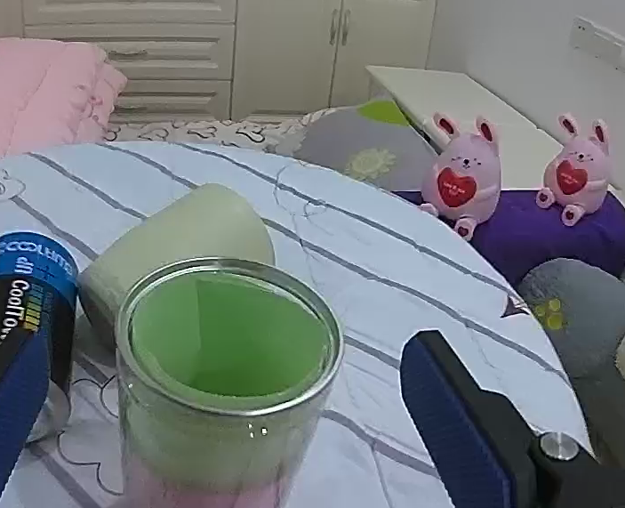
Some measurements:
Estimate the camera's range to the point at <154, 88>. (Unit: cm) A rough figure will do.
183 centimeters

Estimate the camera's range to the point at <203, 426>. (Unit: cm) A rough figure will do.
14 centimeters

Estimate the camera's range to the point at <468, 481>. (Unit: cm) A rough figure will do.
8 centimeters

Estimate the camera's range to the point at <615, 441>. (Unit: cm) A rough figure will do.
62 centimeters

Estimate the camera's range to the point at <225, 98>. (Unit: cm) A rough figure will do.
192 centimeters

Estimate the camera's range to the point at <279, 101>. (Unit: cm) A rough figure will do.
199 centimeters

